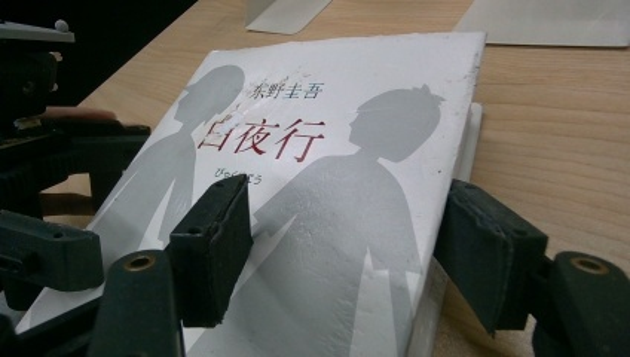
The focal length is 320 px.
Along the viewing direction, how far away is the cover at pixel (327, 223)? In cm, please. 8.7 centimeters.
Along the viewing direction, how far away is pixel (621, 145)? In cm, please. 12.0 centimeters.
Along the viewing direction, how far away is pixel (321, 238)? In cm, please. 8.5 centimeters.
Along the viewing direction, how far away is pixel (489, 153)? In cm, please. 14.0 centimeters.
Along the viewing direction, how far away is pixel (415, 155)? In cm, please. 8.9 centimeters.
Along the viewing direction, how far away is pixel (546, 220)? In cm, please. 11.6 centimeters.
